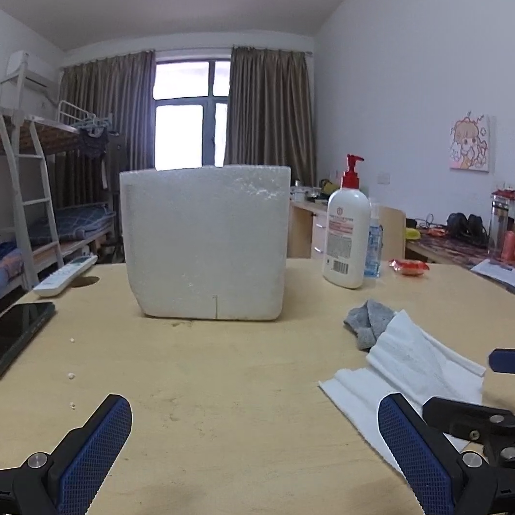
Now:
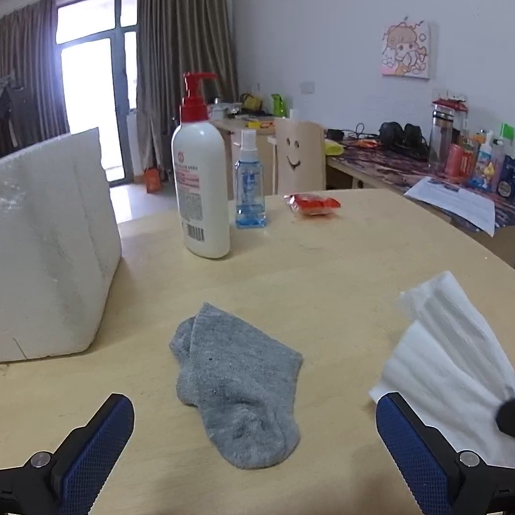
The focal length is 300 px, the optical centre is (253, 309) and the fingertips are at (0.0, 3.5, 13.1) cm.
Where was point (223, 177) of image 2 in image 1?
[367, 231]
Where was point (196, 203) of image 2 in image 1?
[347, 245]
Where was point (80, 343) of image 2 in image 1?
[273, 313]
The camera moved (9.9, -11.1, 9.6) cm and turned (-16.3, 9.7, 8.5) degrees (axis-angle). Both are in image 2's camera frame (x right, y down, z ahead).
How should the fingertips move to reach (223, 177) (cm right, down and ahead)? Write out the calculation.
Match in image 1: (367, 231)
Lens distortion: too large to triangulate
Depth ≈ 26.9 cm
Right of the camera ≈ -2.9 cm
Down from the camera ≈ -12.8 cm
Offset = (right, down, depth) − fingertips = (-2.9, -12.8, 26.9) − (0.0, 3.5, 13.1) = (-2.9, -16.3, 13.8) cm
Between the fingers? no
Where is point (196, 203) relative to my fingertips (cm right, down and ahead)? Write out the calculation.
Match in image 1: (347, 245)
Lens distortion: too large to triangulate
Depth ≈ 28.0 cm
Right of the camera ≈ -5.7 cm
Down from the camera ≈ -10.5 cm
Offset = (right, down, depth) − fingertips = (-5.7, -10.5, 28.0) − (0.0, 3.5, 13.1) = (-5.7, -14.0, 14.9) cm
Between the fingers? no
